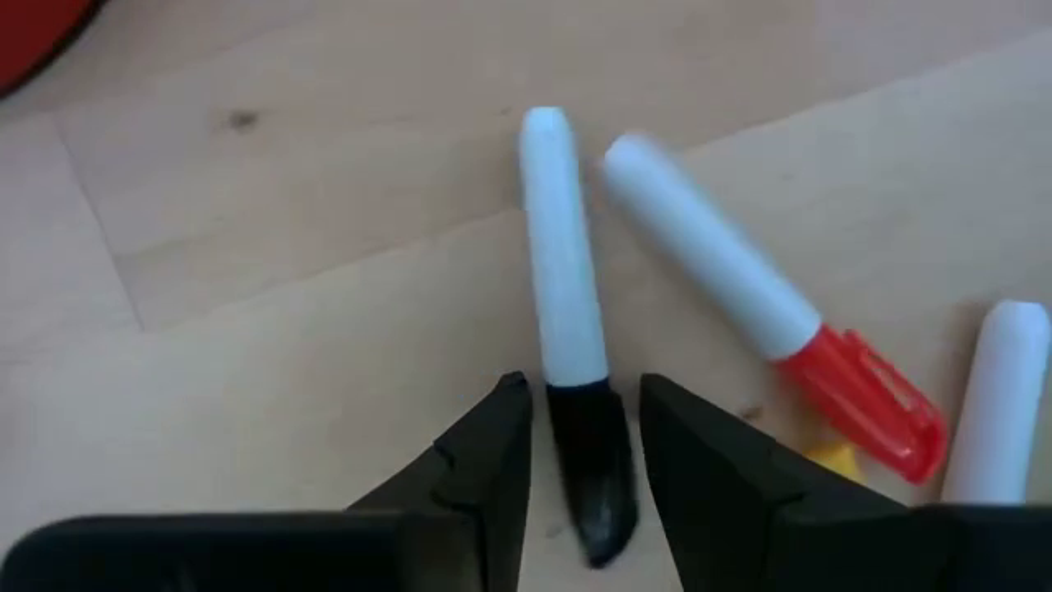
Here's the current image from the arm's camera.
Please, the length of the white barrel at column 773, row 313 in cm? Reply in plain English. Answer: Estimated 4.9 cm.
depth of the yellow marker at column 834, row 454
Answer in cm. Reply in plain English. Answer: Approximately 10.4 cm.
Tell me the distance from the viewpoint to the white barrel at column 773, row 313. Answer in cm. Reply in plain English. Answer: The camera is 9.4 cm from the white barrel at column 773, row 313.
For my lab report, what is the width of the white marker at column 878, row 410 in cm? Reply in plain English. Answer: 1.2 cm, roughly.
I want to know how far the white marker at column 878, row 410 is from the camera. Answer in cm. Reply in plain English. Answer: 9.5 cm from the camera.
